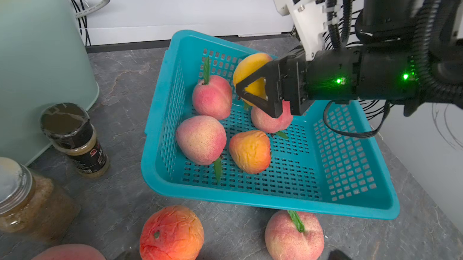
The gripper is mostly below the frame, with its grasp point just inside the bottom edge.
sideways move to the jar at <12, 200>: Left 0.17 m.
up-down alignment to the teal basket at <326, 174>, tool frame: Down 0.14 m.
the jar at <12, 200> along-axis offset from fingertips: 0.06 m.
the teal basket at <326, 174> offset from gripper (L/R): Right 0.19 m.
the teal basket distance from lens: 0.39 m.
